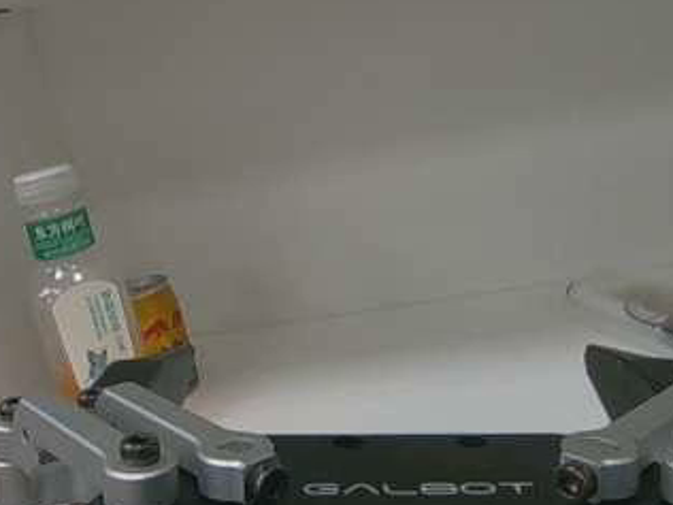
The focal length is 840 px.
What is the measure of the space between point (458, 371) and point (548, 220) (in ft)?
0.559

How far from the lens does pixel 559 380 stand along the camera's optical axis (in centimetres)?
54.3

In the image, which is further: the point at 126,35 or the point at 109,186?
the point at 109,186

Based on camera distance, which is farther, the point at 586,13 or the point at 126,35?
the point at 126,35

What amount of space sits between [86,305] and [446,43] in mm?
337

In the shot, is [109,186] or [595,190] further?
[109,186]

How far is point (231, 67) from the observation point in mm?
695

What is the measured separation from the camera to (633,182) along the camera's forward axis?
66.2cm

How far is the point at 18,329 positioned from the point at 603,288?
447 mm

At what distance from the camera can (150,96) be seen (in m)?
0.717

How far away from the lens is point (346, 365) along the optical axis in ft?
2.108

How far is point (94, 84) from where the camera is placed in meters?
0.723

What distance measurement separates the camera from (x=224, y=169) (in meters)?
0.726

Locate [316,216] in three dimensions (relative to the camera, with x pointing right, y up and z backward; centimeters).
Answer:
(-1.7, 3.2, -72.3)

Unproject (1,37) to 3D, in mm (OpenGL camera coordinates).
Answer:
(-274, 176, -674)

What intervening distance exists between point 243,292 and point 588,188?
1.019 ft

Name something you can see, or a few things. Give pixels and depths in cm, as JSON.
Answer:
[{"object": "bottle", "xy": [71, 286], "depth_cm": 54.5}]

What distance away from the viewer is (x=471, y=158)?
68.1 cm
